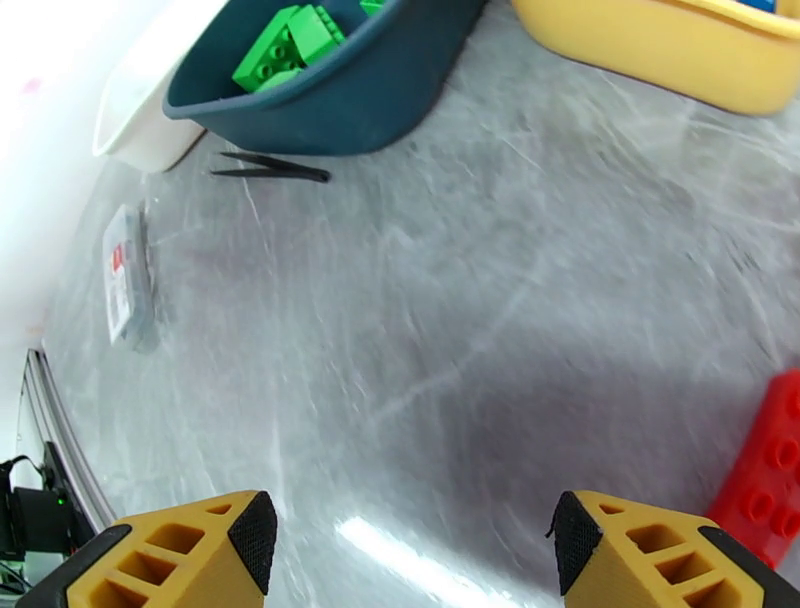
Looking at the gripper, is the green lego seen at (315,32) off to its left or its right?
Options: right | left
left
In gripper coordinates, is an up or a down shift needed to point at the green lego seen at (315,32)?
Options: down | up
up
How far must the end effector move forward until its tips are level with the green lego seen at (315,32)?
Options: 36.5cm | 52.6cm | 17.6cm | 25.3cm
17.6cm
